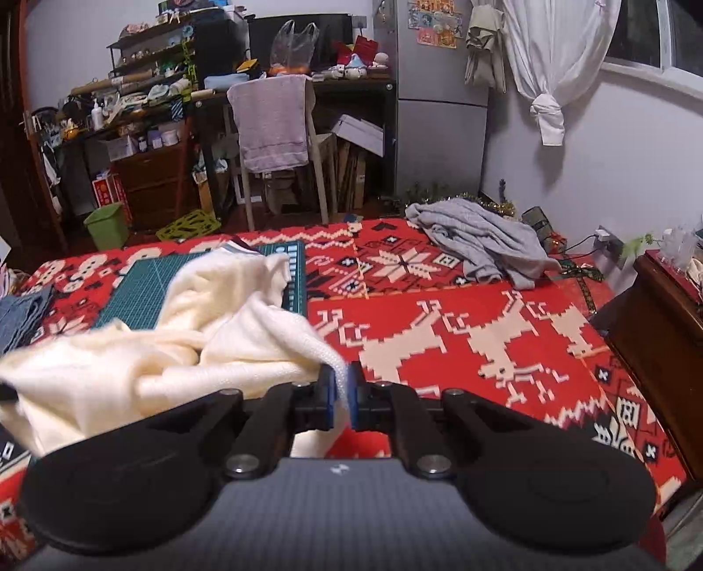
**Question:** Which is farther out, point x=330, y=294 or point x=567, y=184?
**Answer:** point x=567, y=184

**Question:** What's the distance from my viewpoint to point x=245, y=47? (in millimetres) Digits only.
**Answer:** 1441

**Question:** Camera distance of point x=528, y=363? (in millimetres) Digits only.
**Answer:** 276

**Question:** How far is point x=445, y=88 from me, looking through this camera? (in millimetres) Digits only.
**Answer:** 1307

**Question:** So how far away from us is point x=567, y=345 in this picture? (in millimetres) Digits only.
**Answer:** 284

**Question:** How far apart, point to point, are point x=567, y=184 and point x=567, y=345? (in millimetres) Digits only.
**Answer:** 1146

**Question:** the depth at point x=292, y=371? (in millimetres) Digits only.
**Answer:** 152

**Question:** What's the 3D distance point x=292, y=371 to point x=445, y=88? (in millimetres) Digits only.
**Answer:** 1632

